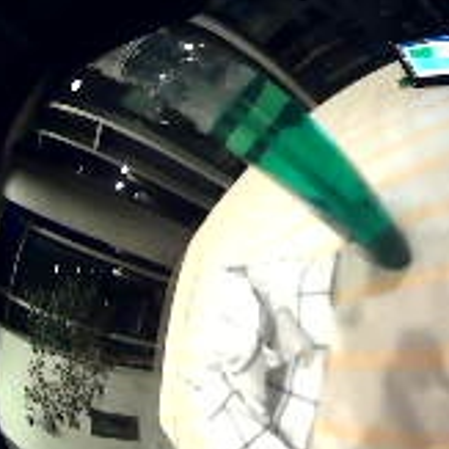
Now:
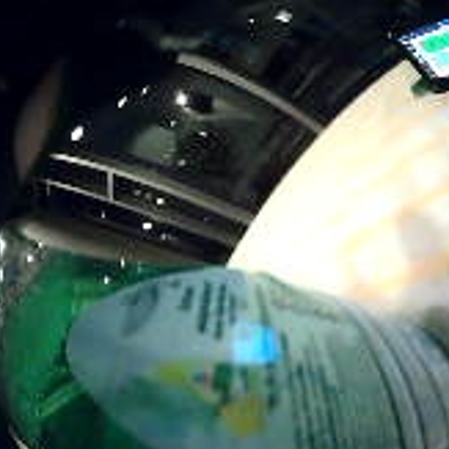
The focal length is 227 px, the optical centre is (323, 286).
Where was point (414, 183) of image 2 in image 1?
[382, 140]
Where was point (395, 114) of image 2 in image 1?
[378, 99]
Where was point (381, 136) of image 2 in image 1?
[366, 112]
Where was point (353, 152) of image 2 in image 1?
[342, 121]
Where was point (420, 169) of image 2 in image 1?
[387, 133]
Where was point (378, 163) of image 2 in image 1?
[360, 129]
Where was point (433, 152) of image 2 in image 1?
[399, 124]
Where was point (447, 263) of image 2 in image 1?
[395, 179]
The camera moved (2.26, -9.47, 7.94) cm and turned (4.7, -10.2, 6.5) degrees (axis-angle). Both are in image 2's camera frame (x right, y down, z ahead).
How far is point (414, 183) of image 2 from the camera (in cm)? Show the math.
Match in image 1: (382, 140)
Lens distortion: too large to triangulate
Estimated depth ≈ 17.8 cm
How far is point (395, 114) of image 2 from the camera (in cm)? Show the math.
Match in image 1: (378, 99)
Lens distortion: too large to triangulate
Estimated depth ≈ 23.1 cm
